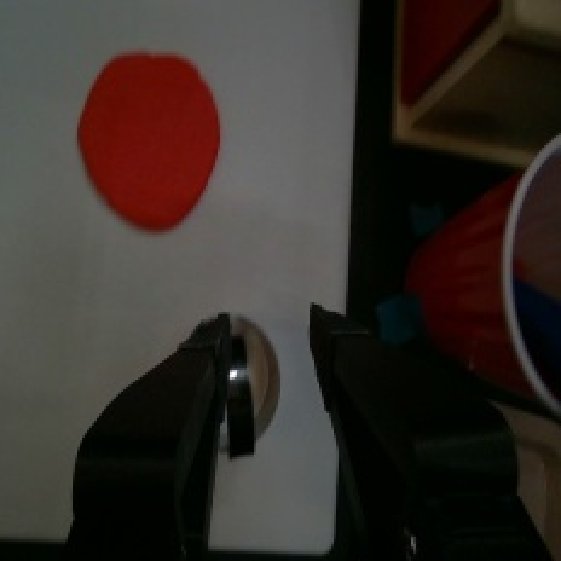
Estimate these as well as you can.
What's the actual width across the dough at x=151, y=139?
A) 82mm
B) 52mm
A
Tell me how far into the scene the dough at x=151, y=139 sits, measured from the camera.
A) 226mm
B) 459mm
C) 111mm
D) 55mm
A
